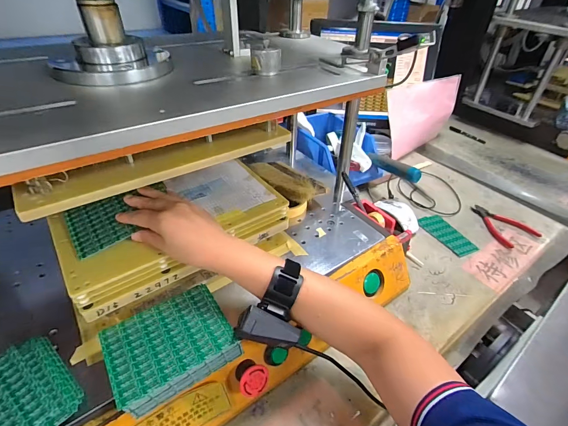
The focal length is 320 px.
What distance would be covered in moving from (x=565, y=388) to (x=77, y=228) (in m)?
0.841

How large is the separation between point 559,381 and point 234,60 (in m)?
0.800

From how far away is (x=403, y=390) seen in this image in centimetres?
32.2

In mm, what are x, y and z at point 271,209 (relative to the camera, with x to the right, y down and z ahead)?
(-17, -5, 483)

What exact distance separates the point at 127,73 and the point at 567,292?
961 mm

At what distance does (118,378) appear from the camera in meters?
0.337

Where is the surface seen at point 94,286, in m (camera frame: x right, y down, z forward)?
(-0.213, 0.084, 0.375)

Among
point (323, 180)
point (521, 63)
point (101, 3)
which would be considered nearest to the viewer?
point (101, 3)

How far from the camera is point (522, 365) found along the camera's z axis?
58.4 centimetres

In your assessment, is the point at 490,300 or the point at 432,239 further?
the point at 432,239

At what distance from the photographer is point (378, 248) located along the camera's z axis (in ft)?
1.754

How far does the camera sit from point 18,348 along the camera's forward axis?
35.9 centimetres

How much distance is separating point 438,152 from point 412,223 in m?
0.472

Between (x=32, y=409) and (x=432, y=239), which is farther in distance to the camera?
(x=432, y=239)

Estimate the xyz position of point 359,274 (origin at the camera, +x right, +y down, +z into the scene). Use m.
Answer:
(0.119, 0.098, 0.503)

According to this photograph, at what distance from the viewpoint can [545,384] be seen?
0.565 metres

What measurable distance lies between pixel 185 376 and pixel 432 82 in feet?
2.992

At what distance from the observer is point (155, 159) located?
36.6cm

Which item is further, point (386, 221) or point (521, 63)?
point (521, 63)

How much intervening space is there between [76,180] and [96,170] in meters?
0.020

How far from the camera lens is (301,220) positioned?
1.959ft

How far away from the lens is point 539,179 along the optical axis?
0.869m

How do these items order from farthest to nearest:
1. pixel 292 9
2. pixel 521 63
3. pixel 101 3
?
1. pixel 521 63
2. pixel 292 9
3. pixel 101 3
